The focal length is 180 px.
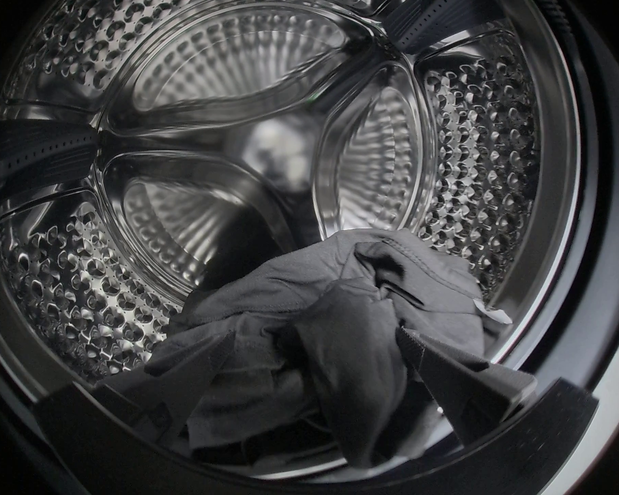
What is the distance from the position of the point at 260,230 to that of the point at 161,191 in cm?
14.2

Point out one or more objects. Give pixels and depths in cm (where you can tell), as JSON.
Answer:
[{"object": "drum", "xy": [258, 85], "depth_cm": 14.6}, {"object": "dark clothes", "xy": [340, 303]}]

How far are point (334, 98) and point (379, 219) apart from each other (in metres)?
0.201

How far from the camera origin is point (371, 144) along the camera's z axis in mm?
231

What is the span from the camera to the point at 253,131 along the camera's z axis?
0.161 meters

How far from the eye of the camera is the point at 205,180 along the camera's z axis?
180 mm

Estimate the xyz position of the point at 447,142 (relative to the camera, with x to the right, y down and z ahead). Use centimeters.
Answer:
(21.3, -16.1, 20.2)

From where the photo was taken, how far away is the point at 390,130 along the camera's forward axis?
23.5 cm

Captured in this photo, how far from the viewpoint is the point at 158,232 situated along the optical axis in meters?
0.196

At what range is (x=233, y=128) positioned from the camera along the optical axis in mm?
157

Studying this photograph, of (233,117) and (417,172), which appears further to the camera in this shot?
(417,172)

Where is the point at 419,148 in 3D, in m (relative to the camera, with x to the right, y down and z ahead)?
(0.192, -0.173, 0.253)

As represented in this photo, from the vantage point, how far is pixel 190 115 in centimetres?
14.5

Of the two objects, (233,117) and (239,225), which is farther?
(239,225)

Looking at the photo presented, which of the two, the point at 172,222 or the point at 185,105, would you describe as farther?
the point at 172,222

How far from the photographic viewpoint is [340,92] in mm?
169

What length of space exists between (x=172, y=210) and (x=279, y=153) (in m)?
0.156

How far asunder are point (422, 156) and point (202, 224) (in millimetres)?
365
